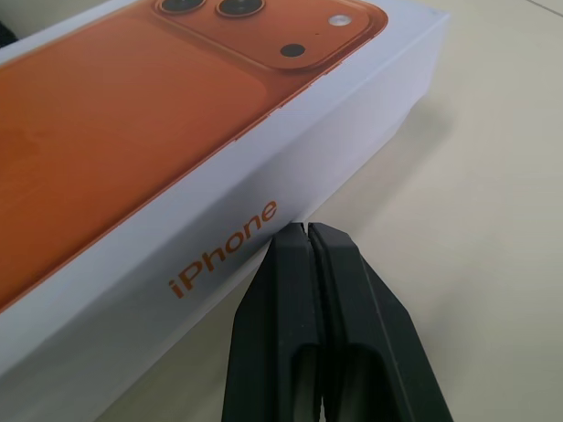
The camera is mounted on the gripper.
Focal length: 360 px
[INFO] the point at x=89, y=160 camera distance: 3.0 inches
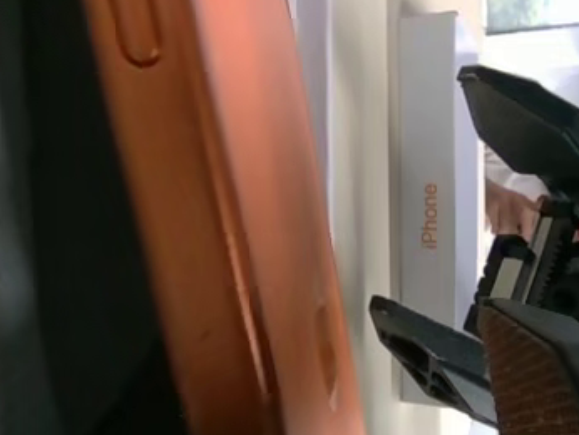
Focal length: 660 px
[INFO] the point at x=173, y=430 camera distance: 2.6 inches
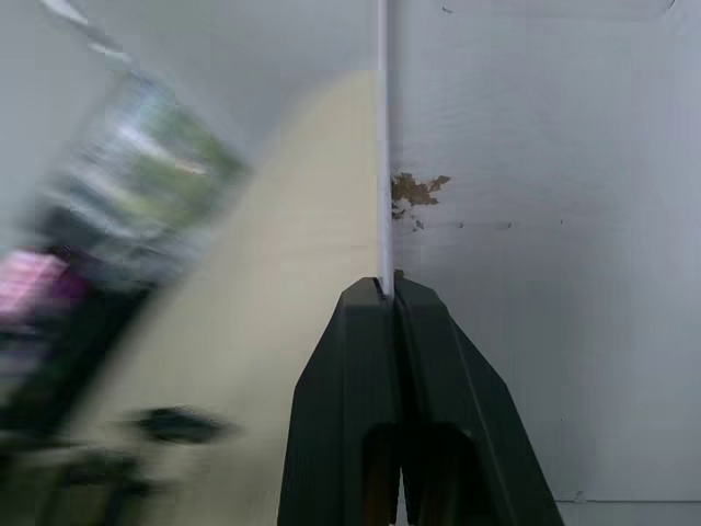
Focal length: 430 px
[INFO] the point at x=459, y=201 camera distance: 4.8 inches
